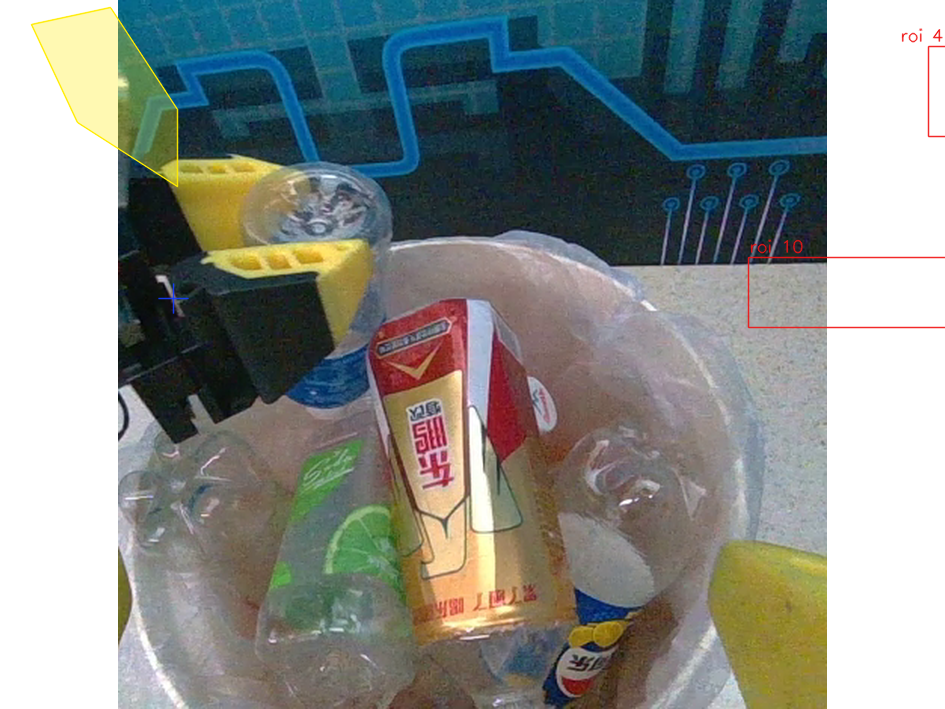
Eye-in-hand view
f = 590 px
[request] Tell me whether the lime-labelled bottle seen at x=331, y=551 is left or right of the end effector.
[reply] Left.
